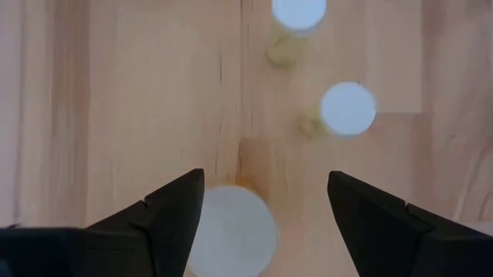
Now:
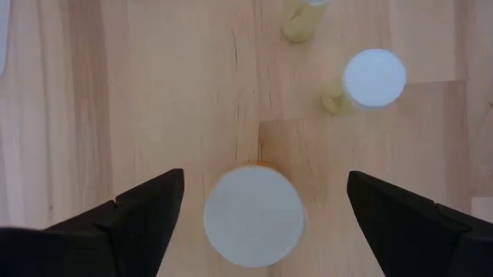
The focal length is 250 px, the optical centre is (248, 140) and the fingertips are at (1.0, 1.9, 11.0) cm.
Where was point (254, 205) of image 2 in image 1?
[230, 224]
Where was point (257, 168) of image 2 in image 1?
[235, 187]
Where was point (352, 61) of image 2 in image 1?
[329, 92]
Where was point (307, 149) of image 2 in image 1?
[284, 168]
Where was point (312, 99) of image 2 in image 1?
[291, 121]
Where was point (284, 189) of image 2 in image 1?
[259, 209]
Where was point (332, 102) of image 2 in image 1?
[310, 126]
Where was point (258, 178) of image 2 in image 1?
[235, 198]
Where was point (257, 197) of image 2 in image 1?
[233, 216]
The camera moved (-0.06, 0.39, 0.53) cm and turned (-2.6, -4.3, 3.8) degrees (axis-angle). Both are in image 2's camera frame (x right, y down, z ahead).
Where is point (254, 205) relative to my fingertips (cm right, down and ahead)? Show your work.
In image 1: (230, 224)
Lens distortion: small
Corrected for the turn = (230, 224) rotated by (2.6, 4.3, -3.8) degrees = (254, 212)
Shift in y = 212 - 205 = 7 px, too small to triangulate
Estimated depth ~ 11.0 cm
Right of the camera = (x - centre x) * depth / focal length = (254 - 248) * 11.0 / 250 = 0.3 cm
Down from the camera = (y - centre y) * depth / focal length = (205 - 140) * 11.0 / 250 = 2.9 cm
From the fingertips = (right, down, depth) - fingertips = (0.3, 2.9, 11.0) - (1.0, 1.9, 11.0) = (-0.7, 1.0, 0.0) cm
Between the fingers? yes
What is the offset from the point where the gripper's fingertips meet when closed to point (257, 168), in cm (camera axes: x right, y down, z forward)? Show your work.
In image 1: (235, 187)
Lens distortion: small
Corrected for the turn = (235, 187) rotated by (2.6, 4.3, -3.8) degrees = (257, 175)
Shift in y = 175 - 168 = 7 px, too small to triangulate
Estimated depth ~ 11.2 cm
Right of the camera = (x - centre x) * depth / focal length = (257 - 248) * 11.2 / 250 = 0.4 cm
Down from the camera = (y - centre y) * depth / focal length = (168 - 140) * 11.2 / 250 = 1.3 cm
From the fingertips = (right, down, depth) - fingertips = (0.4, 1.3, 11.2) - (1.0, 1.9, 11.0) = (-0.6, -0.6, 0.2) cm
Between the fingers? yes
